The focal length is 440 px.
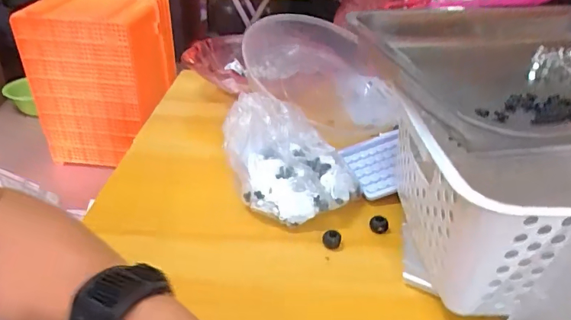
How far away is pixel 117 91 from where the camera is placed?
132.4 cm

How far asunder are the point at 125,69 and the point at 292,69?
0.774m

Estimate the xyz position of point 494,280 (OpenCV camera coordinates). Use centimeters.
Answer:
(13.7, 7.9, 28.7)

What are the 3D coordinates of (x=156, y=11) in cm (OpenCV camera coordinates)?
(-39.5, -45.6, 134.1)

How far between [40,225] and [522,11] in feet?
1.948

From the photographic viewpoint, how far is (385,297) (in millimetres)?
352

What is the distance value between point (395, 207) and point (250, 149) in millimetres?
164

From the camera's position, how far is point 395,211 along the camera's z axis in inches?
17.86

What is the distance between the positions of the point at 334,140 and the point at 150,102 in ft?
3.077

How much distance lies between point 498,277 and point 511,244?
3.2cm

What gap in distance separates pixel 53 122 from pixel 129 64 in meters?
0.353

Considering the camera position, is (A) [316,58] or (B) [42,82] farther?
(B) [42,82]

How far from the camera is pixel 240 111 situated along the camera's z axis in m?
0.491

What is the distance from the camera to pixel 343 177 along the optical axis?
442 mm

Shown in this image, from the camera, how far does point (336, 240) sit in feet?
1.301

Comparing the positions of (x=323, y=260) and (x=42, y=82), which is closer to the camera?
(x=323, y=260)

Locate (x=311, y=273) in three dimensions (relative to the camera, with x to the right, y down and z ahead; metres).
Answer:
(0.023, 0.097, 0.374)

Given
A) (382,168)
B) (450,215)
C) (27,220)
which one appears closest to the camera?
(27,220)

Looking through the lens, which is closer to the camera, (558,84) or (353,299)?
(353,299)

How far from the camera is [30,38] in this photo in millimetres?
1223

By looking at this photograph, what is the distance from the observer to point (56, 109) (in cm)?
138.1

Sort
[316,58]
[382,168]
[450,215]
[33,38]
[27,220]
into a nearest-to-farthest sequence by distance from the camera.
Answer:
1. [27,220]
2. [450,215]
3. [382,168]
4. [316,58]
5. [33,38]

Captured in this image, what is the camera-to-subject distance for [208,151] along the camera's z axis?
54.0cm
